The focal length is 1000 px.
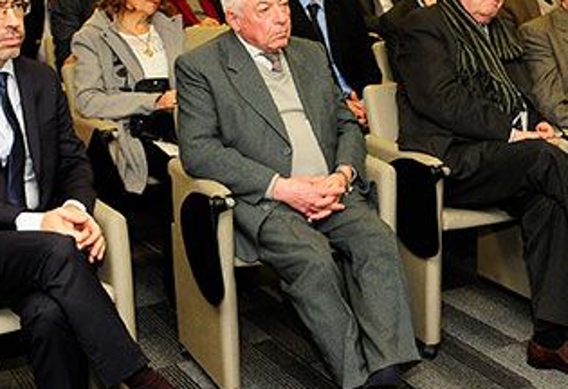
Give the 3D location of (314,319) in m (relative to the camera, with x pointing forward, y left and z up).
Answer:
(3.04, -0.09, -0.38)

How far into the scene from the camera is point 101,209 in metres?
3.03

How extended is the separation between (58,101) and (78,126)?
1.10 meters

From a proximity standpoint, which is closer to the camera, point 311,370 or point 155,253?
point 311,370

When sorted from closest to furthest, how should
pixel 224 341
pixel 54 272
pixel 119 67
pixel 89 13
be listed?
1. pixel 54 272
2. pixel 224 341
3. pixel 119 67
4. pixel 89 13

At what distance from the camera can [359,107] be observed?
14.5ft

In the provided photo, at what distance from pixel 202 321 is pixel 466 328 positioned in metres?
1.07

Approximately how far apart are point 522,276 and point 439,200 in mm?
752

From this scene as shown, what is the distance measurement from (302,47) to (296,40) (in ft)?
0.16

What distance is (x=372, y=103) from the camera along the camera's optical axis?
3.91 meters

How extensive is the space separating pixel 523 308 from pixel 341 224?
3.75 ft

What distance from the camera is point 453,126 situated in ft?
12.0

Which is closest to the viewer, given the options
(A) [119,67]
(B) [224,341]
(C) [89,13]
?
(B) [224,341]

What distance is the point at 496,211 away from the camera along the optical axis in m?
3.68

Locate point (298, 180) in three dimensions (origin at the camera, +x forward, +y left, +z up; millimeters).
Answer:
(3242, -49, 44)

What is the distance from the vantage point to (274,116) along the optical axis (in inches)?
132

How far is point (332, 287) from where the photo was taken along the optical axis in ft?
10.0

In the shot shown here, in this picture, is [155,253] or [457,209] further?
[155,253]

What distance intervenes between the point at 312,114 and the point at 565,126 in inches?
44.0

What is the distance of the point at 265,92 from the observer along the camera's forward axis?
336cm

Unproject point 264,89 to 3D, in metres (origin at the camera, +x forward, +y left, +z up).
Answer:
(3.37, 0.06, 0.35)

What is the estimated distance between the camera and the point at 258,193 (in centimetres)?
326
